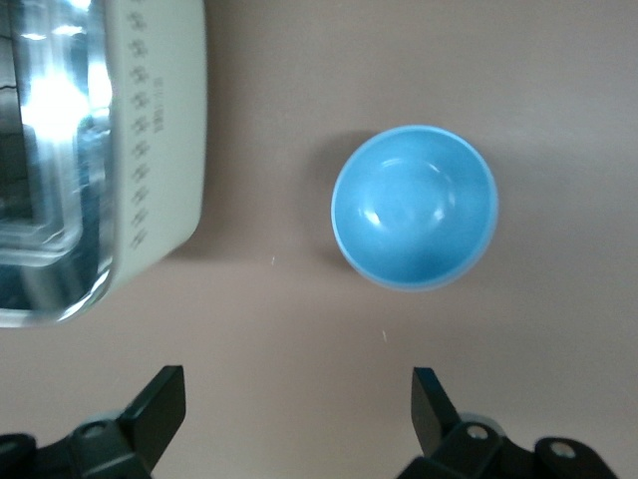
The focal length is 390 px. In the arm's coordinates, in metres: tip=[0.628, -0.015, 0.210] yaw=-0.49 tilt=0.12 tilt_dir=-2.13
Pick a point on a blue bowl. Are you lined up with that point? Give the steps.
Blue bowl: pixel (415, 197)
Spot straight below the gripper: (313, 261)
Offset right in the image ≈ 0.095 m
Offset up in the image ≈ 0.062 m
Image right, in the arm's axes = (cos(yaw), sin(yaw)) = (cos(-0.49), sin(-0.49)) = (0.882, -0.471)
Image up, in the arm's axes = (-sin(yaw), cos(yaw)) = (0.471, 0.882)
Move = offset right × image right + offset up × image up = 0.095 × (0.882, -0.471) + 0.062 × (0.471, 0.882) = (0.113, 0.010) m
Goal = tip + move = (0.628, -0.015) + (0.113, 0.010) = (0.741, -0.005) m
Distance to move = √(0.113² + 0.010²) = 0.113 m
Lined up (within 0.02 m)? 0.113 ≥ 0.02, so no
